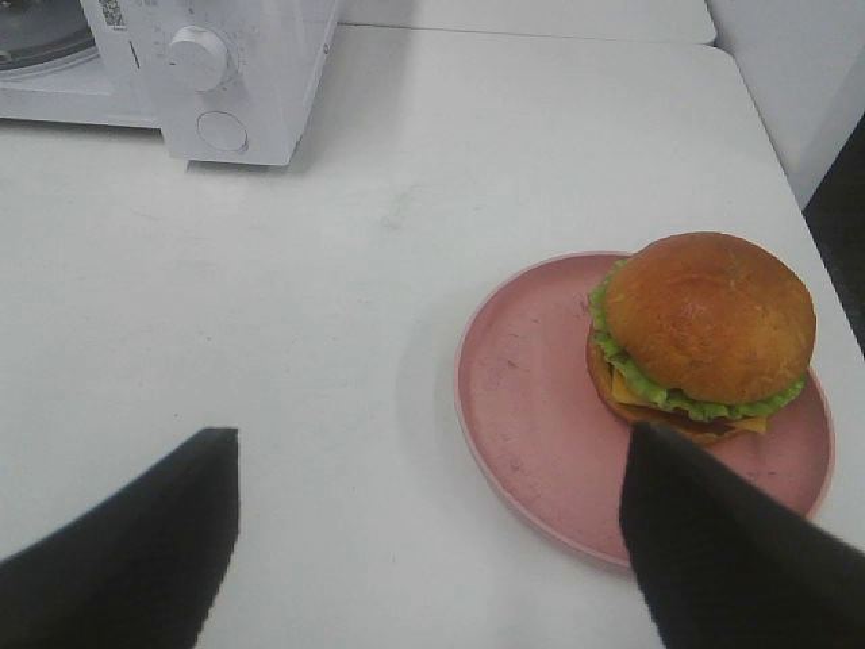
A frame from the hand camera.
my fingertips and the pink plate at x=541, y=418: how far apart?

28.1 cm

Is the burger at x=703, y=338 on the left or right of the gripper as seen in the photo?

Right

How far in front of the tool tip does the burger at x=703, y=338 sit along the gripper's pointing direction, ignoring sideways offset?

19.7 cm

